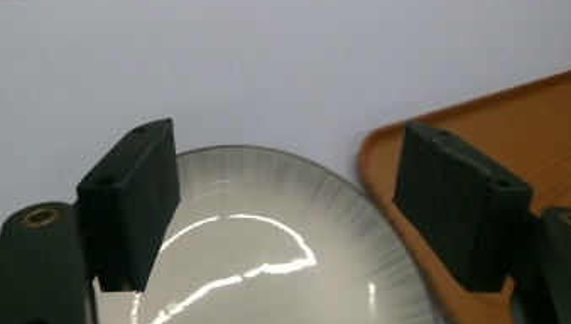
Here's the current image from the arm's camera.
Measured from the camera, pixel x=245, y=316 is 18.7 cm away.
In this image, the depth of pixel x=186, y=272 is roughly 19.2 cm.
The camera is separated from pixel x=411, y=213 by 10.5 cm.
Depth-wise, pixel x=338, y=159 exceeds pixel x=132, y=233 by 18.1 cm.
Of the two, pixel x=296, y=68 and pixel x=499, y=243, the farther is pixel x=296, y=68.
The actual distance between pixel x=296, y=68 and pixel x=186, y=272 is close to 18.5 cm.
The Euclidean distance from pixel x=245, y=316 to pixel x=411, y=213 measures 11.8 cm.
